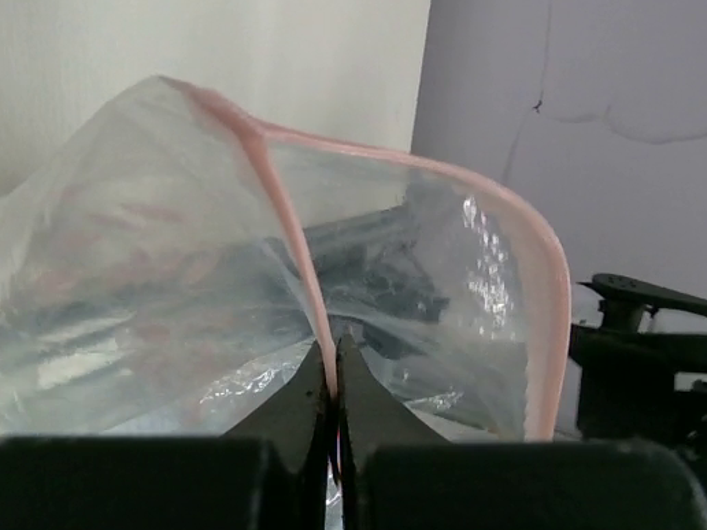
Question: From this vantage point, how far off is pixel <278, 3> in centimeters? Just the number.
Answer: 46.3

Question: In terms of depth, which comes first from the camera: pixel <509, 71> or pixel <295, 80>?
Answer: pixel <295, 80>

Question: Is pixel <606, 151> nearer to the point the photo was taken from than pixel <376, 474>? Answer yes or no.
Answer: no

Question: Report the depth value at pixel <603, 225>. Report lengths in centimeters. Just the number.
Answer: 77.9

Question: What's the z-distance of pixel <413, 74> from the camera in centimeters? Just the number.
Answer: 75.3

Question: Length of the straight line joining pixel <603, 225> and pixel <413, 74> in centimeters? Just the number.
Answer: 34.8

